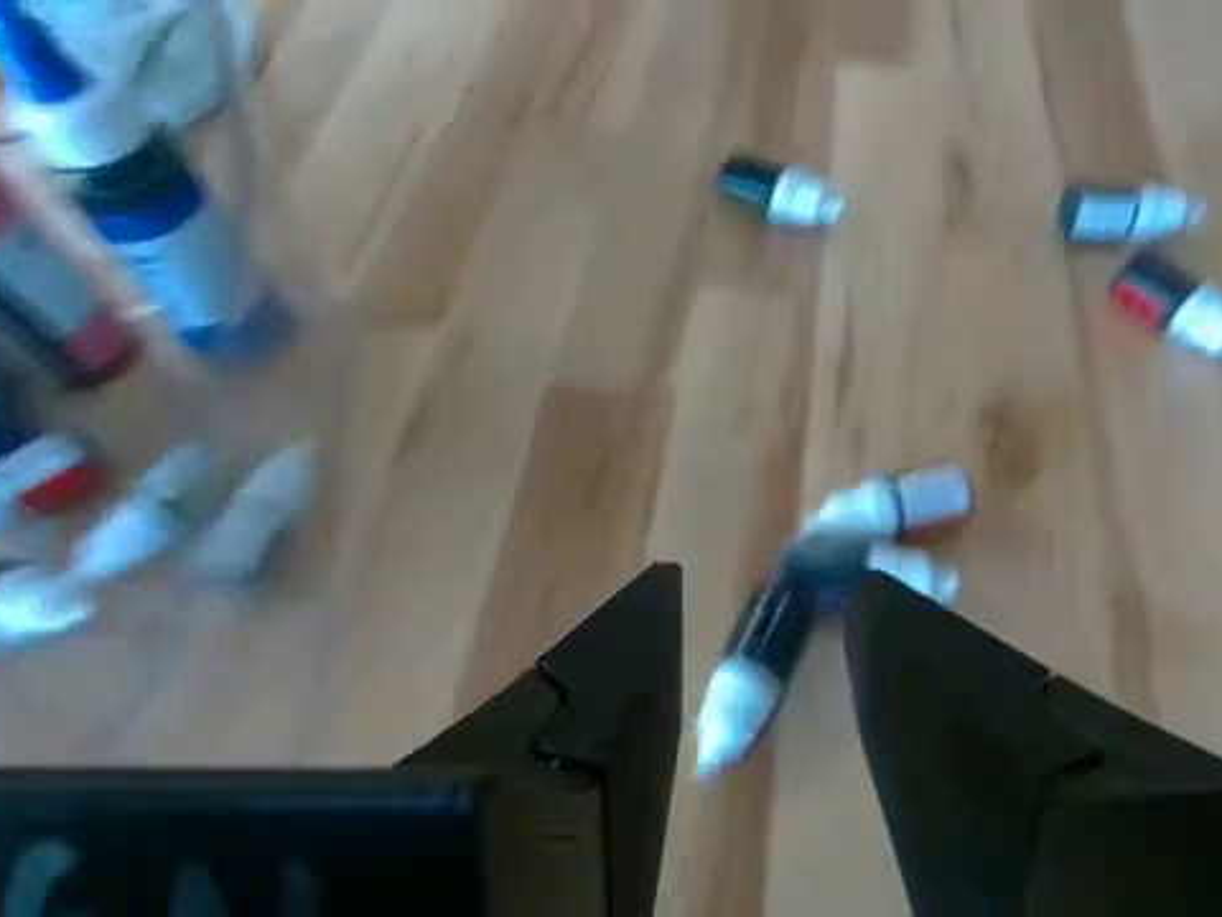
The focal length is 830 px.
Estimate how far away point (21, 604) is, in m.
0.23
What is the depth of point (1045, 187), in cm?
32.8
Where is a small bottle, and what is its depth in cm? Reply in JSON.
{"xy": [1164, 296], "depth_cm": 27.7}
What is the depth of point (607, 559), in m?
0.25
